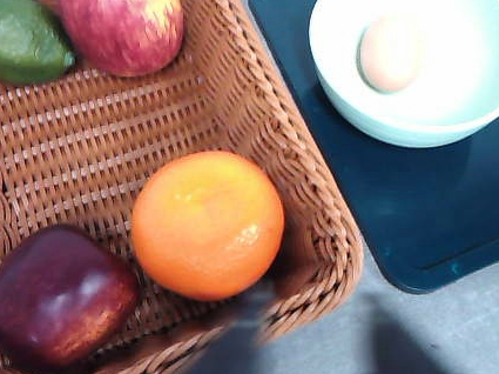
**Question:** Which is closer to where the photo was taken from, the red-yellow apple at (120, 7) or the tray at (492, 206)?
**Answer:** The red-yellow apple is nearer.

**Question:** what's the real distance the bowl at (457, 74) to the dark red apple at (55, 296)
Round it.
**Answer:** About 28 centimetres, straight-line.

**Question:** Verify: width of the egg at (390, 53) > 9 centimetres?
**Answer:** no

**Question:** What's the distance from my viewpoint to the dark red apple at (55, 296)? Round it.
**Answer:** It's 23 centimetres away.

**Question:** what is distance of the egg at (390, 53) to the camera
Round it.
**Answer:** Close to 38 centimetres.

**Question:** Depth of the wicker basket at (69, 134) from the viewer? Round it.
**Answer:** It's about 33 centimetres away.

